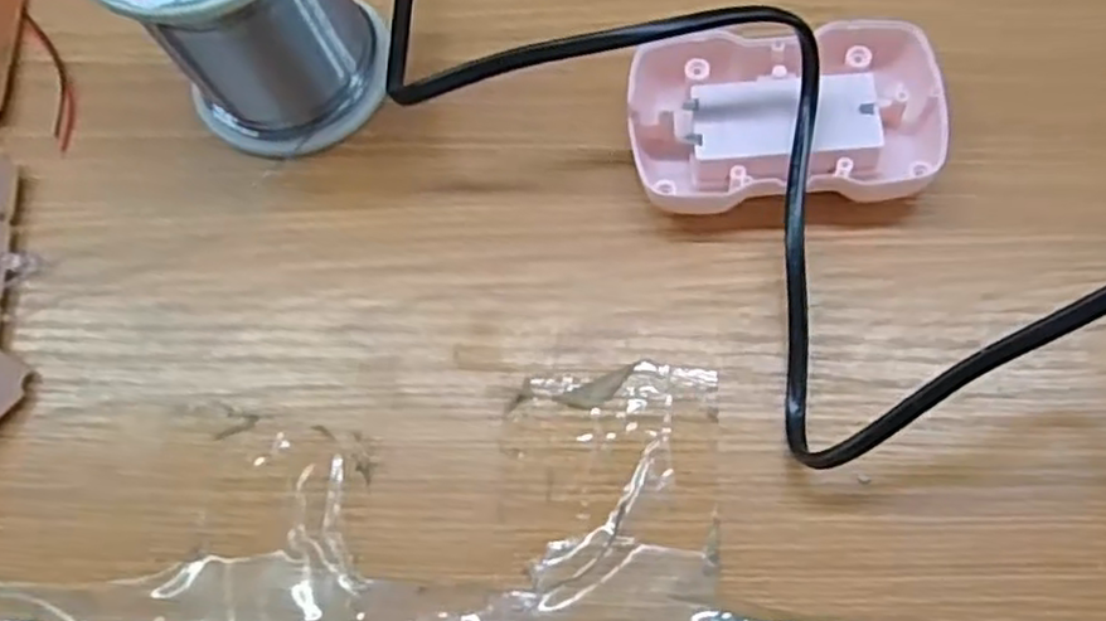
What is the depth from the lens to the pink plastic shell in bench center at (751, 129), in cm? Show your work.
Opposite edges: (627, 129), (947, 104)
Actual span parallel to the image plane ≈ 9.5 cm
Apparent span = sqrt((947 - 627)^2 + (129 - 104)^2) = 321 px
Focal length ≈ 870 px
Depth = focal length * actual span / apparent span = 870 * 9.5 / 321 = 25.7 cm
